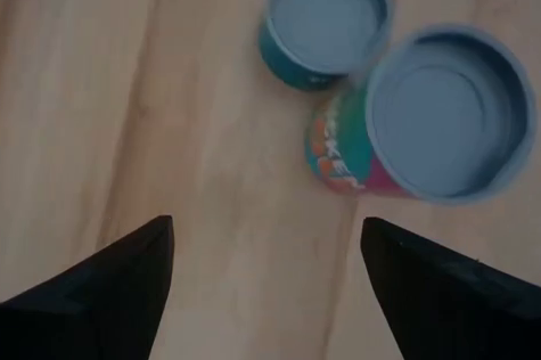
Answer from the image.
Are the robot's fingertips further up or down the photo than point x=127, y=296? Up
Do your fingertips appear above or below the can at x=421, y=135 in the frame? Below
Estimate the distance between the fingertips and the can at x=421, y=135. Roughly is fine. Around 7 centimeters
